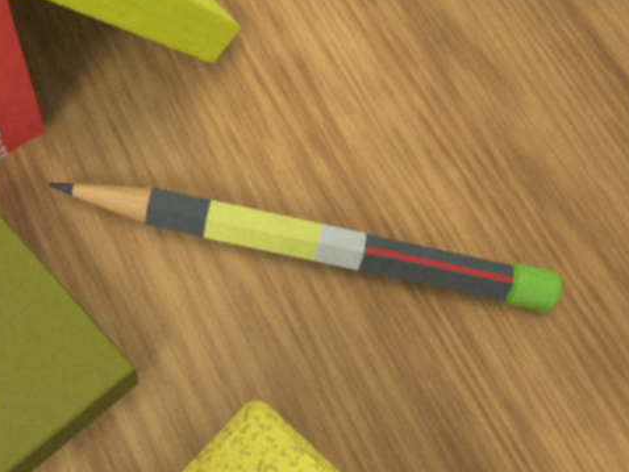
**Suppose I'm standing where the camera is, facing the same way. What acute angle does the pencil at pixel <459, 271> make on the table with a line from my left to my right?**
8°

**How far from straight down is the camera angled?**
28°

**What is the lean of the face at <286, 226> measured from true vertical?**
90°

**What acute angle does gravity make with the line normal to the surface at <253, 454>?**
0°

